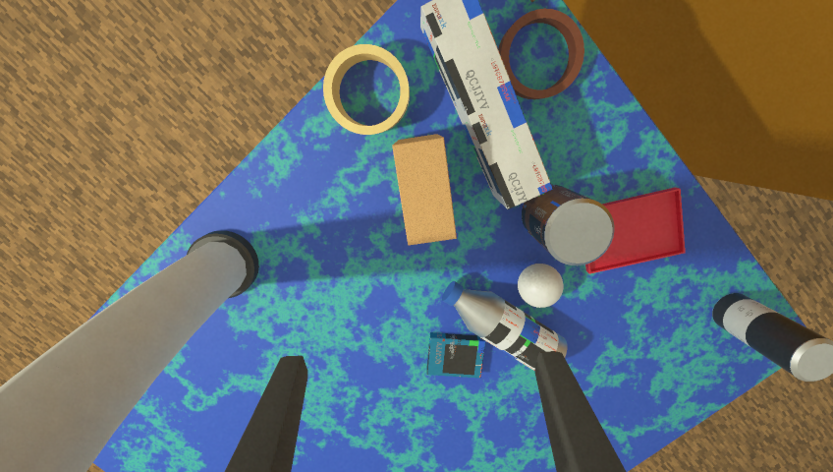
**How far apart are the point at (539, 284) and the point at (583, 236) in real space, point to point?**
9.9 cm

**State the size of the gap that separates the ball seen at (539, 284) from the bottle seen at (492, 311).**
1.4 cm

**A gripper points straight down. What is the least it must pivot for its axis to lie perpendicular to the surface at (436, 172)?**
0°

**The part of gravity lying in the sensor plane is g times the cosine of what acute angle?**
75°

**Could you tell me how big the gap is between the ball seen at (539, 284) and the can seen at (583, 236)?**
2.6 cm

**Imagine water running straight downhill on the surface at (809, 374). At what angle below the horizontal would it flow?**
1°

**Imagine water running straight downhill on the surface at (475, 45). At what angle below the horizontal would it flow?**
0°

